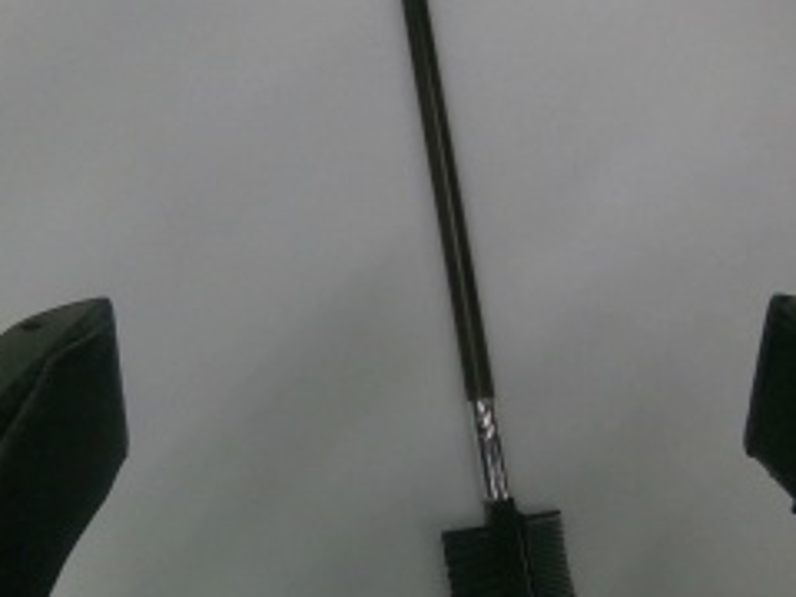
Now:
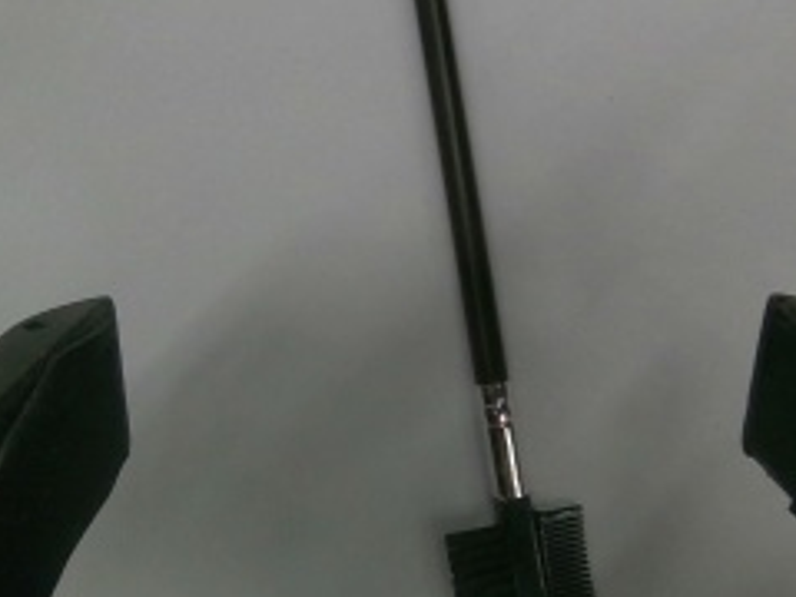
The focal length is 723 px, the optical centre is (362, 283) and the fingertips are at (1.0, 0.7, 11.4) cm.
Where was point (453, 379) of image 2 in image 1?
[446, 394]
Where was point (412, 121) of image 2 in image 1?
[412, 170]
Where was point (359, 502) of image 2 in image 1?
[365, 502]
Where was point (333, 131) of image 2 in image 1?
[346, 179]
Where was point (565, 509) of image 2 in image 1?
[546, 513]
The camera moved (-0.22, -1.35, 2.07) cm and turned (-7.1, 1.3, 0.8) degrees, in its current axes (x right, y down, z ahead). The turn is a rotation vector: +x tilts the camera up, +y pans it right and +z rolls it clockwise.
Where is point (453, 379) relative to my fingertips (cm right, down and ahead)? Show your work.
Match in image 1: (446, 394)
Lens distortion: small
Without the rotation = (446, 394) rotated by (7.1, -1.3, -0.8) degrees = (429, 302)
Shift in y = 302 - 379 = -77 px
Pixels from centre = 302 - 283 = 19 px
Depth = (focal length * move down - pixels from centre * move ahead) / shift = (723 * (-1.35) - 19 * 2.07) / (-77) = (-976.05 - 39.33) / (-77) = -1015.38 / (-77) = 13.2 cm
Right of the camera = (x - centre x) * depth / focal length = (453 - 362) * 13.2 / 723 = 1.7 cm
Down from the camera = (y - centre y) * depth / focal length = (379 - 283) * 13.2 / 723 = 1.8 cm
From the fingertips = (right, down, depth) - fingertips = (1.7, 1.8, 13.2) - (1.0, 0.7, 11.4) = (0.7, 1.1, 1.8) cm
Would closing now pinch that exact spot? maybe
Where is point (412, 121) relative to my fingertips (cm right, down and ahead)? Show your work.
Match in image 1: (412, 170)
Lens distortion: small
Without the rotation = (412, 170) rotated by (7.1, -1.3, -0.8) degrees = (394, 76)
Shift in y = 76 - 121 = -45 px
Pixels from centre = 76 - 283 = -207 px
Depth = (focal length * move down - pixels from centre * move ahead) / shift = (723 * (-1.35) - (-207) * 2.07) / (-45) = (-976.05 - (-428.49)) / (-45) = -547.56 / (-45) = 12.2 cm
Right of the camera = (x - centre x) * depth / focal length = (412 - 362) * 12.2 / 723 = 0.8 cm
Down from the camera = (y - centre y) * depth / focal length = (121 - 283) * 12.2 / 723 = -2.7 cm
From the fingertips = (right, down, depth) - fingertips = (0.8, -2.7, 12.2) - (1.0, 0.7, 11.4) = (-0.2, -3.4, 0.8) cm
Would closing now pinch that exact spot? no
